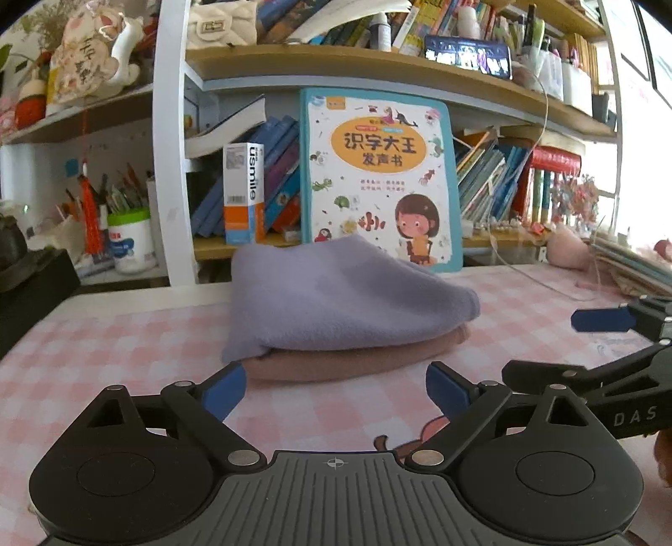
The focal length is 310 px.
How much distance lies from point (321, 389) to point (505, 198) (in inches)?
21.92

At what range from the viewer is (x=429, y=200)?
449 millimetres

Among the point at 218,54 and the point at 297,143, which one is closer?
the point at 218,54

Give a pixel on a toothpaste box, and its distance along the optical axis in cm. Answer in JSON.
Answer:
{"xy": [244, 193], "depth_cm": 40.3}

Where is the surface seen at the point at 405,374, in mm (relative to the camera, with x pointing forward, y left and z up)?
(238, -54, -66)

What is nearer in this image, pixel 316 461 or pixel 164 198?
pixel 316 461

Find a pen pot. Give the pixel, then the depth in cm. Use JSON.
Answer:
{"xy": [130, 240], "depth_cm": 41.8}

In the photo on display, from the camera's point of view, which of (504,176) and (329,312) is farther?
(504,176)

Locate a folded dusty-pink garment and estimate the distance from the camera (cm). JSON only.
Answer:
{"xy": [349, 363], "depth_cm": 22.4}

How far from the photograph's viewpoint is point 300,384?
8.91 inches

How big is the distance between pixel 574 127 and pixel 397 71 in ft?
1.596

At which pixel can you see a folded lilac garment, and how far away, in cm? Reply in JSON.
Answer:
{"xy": [336, 303], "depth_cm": 22.9}

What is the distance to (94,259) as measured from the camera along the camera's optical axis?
1.471 ft

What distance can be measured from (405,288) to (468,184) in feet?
1.308

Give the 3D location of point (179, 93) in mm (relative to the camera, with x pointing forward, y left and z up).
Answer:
(310, 204, 255)

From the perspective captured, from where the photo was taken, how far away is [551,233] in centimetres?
50.6

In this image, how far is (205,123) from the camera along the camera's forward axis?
1.832 feet

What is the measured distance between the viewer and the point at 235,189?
1.322ft

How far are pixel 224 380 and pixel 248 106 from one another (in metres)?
0.405

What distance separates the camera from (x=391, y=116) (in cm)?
42.6

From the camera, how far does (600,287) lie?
15.76 inches

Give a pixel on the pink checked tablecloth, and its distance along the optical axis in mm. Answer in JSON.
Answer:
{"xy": [105, 349], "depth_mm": 250}
